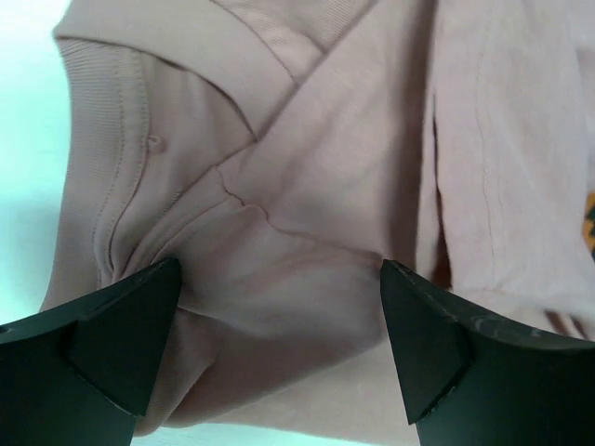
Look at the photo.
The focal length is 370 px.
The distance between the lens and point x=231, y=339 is 15 centimeters.
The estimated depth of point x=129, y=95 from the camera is 12 centimeters.
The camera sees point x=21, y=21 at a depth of 12 centimeters.
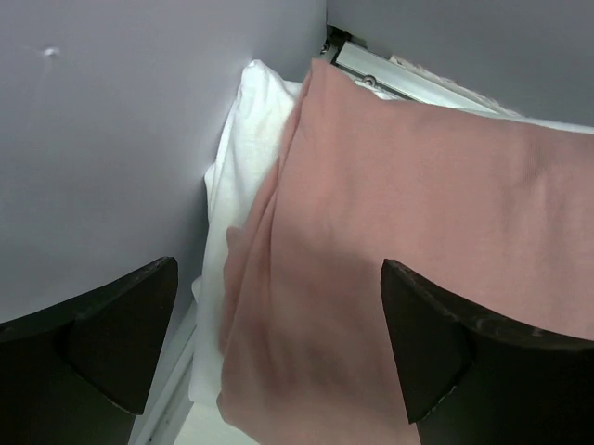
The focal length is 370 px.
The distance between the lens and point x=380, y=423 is 20 centimeters.
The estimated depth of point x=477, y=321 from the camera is 8 centimeters.
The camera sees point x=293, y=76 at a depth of 30 centimeters.
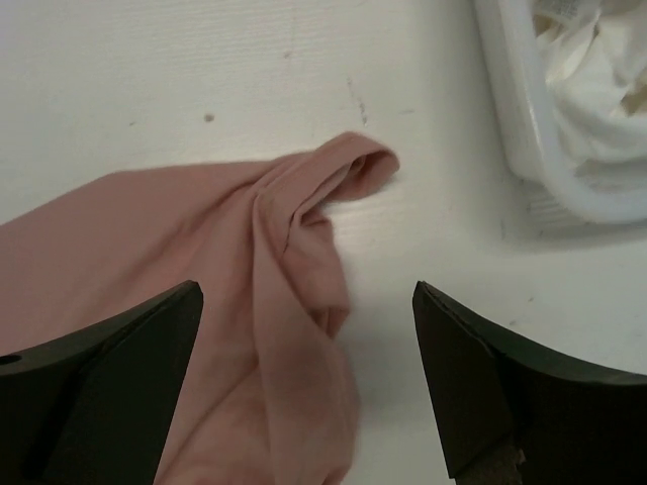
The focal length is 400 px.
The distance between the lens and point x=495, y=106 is 29 centimeters.
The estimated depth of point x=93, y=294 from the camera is 28 centimeters.
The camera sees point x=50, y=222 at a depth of 28 centimeters.
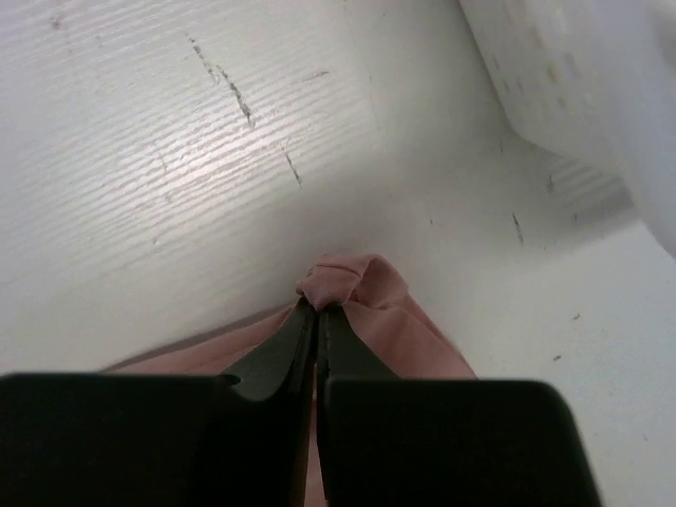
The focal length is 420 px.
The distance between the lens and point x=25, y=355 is 17 centimeters.
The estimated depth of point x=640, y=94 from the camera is 8 centimeters.
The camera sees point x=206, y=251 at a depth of 17 centimeters.
